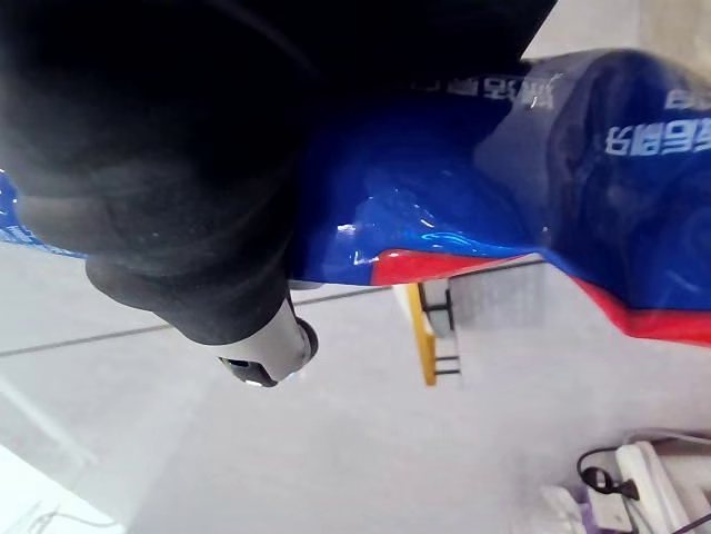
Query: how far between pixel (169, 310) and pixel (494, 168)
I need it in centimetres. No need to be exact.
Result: Roughly 7 cm.
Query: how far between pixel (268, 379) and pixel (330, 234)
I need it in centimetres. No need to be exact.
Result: Roughly 5 cm.
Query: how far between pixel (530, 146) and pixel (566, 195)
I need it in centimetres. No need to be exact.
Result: Roughly 1 cm.
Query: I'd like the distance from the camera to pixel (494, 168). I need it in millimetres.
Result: Roughly 66 mm.
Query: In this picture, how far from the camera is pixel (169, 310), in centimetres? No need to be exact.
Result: Roughly 7 cm.
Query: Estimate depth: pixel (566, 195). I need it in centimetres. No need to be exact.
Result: Roughly 6 cm.
